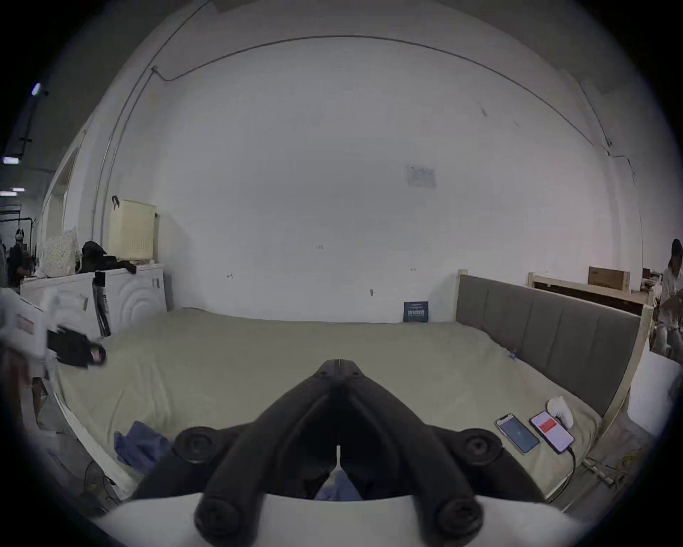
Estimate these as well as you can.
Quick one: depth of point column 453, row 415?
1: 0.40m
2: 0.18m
1: 0.40m

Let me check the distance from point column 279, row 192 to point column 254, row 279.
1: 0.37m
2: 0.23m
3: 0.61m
3: 0.61m

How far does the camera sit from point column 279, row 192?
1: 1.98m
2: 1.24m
2: 1.24m

